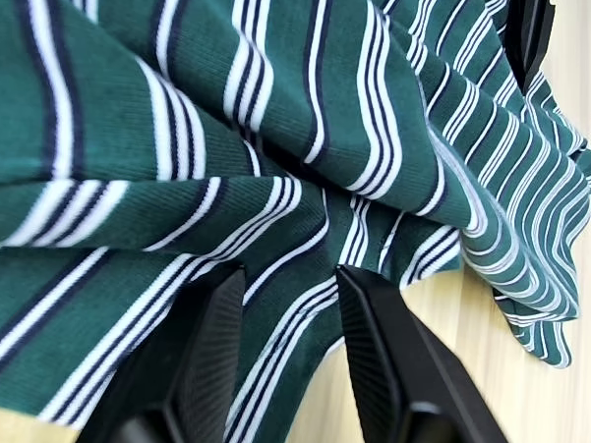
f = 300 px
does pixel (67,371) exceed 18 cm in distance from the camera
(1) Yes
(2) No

(2) No

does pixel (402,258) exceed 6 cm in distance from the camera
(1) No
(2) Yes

(2) Yes

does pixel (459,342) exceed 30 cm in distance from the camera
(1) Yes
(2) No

(2) No

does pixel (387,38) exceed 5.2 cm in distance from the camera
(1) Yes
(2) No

(1) Yes

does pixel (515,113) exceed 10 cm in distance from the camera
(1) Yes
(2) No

(1) Yes

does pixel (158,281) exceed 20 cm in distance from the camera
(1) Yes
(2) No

(2) No

